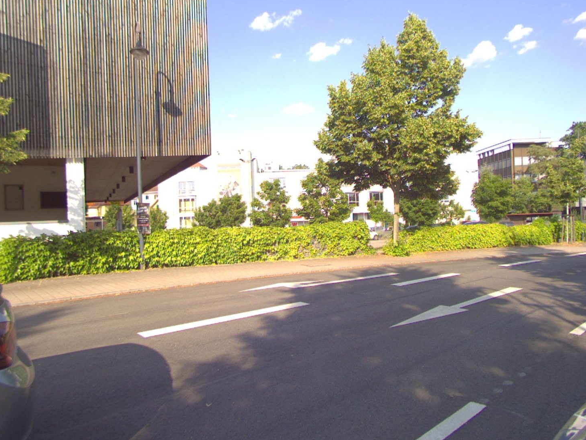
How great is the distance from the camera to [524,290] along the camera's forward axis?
8.61m

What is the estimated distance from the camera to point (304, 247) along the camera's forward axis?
48.0 feet

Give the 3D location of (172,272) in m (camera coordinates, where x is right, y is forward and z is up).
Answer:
(-3.19, 10.46, -1.35)

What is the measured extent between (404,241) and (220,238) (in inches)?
300

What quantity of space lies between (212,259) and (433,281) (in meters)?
6.39

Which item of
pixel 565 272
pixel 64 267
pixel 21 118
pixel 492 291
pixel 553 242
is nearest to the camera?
pixel 492 291

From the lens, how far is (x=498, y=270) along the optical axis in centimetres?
1196

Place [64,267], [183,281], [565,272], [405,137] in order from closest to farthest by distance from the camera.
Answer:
[183,281]
[64,267]
[565,272]
[405,137]

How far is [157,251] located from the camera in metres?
11.4

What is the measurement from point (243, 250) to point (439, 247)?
951 cm

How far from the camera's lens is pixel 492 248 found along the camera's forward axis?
1904 cm

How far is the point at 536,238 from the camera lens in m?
21.8

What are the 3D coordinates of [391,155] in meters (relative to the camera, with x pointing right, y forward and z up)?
(4.09, 17.13, 2.59)

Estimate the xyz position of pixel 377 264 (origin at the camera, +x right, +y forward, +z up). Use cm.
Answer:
(265, 1287, -136)

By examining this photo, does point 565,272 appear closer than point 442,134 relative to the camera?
Yes

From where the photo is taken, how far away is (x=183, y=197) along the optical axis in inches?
3087

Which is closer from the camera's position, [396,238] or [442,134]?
[442,134]

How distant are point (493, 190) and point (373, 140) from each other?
21862 mm

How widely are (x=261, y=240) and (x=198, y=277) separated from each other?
12.8ft

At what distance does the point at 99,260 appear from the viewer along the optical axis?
1037 centimetres

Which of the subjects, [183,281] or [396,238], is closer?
[183,281]

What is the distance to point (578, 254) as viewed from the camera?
16.8m

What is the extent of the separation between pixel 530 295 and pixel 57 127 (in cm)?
1240
